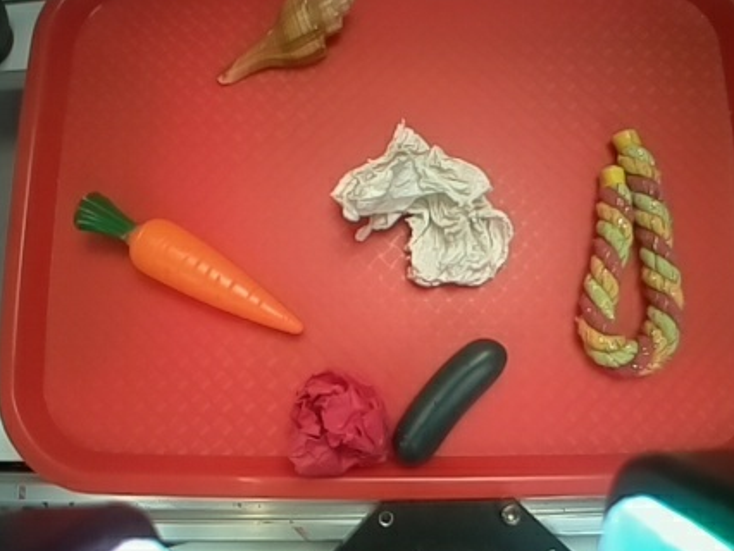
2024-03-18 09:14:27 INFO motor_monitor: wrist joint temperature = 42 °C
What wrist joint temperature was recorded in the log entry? 42 °C
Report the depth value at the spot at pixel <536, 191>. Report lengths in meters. 0.303 m
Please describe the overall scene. A red tray with a textured surface holds several separate items, seen from above. They include a toy carrot, a spiral seashell, a crumpled white piece of material, a crumpled red ball, a dark green cucumber-like object and a twisted multicoloured rope-like item bent into a U shape. Parts of what appears to be a gripper are visible along the bottom edge.
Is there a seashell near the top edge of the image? Yes, there is.
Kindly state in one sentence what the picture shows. The picture shows an assortment of small objects, some resembling vegetables and others crumpled or twisted, spread out on a red tray.
